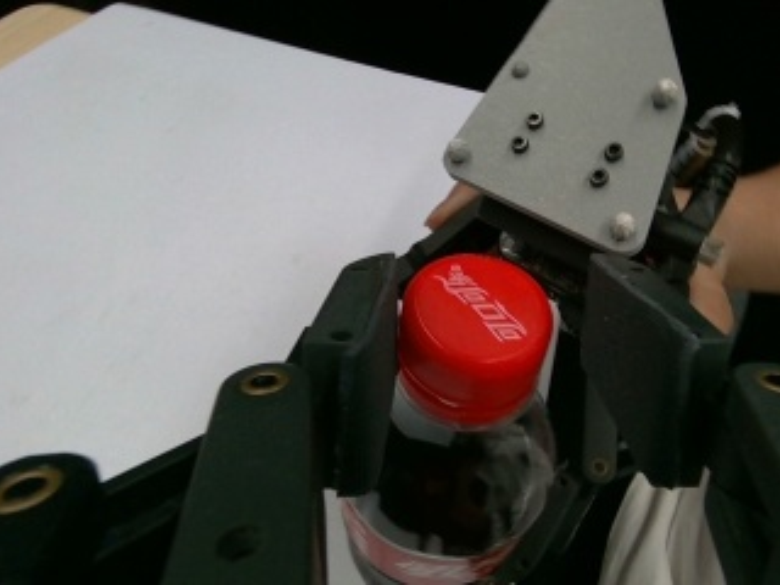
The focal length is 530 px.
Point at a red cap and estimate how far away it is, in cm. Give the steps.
Position in the image: (474, 335)
Opposite edges: (452, 419), (492, 258)
Size in pixels = √((492 - 452)² + (419 - 258)²) = 166 px
True size ≈ 3.3 cm
Depth = focal length × true size / size in pixels = 530 × 3.3 / 166 = 10.5 cm
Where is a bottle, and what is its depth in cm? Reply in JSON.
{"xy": [449, 510], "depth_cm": 13.3}
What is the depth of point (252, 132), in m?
0.435
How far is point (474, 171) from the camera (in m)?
0.134
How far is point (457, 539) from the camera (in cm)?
13.5
